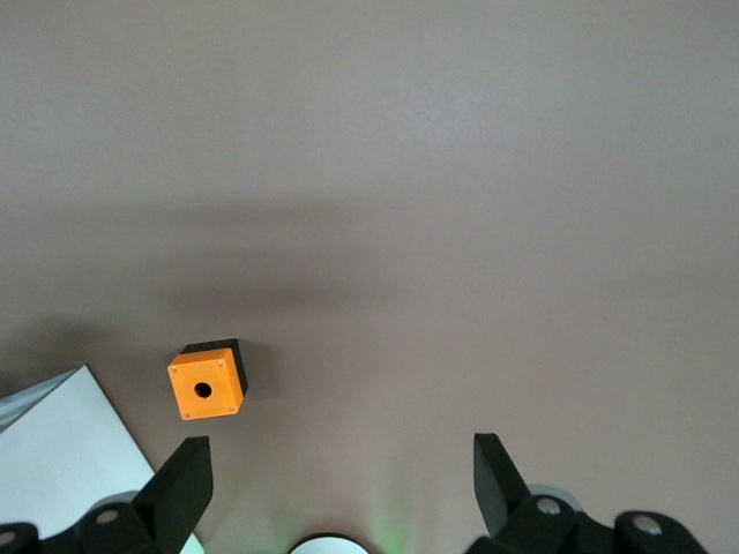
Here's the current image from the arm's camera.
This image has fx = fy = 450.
[INFO] the orange box at 206,374 lateral offset from jaws (mm): left: 191
[INFO] the orange box at 206,374 camera distance (mm): 549
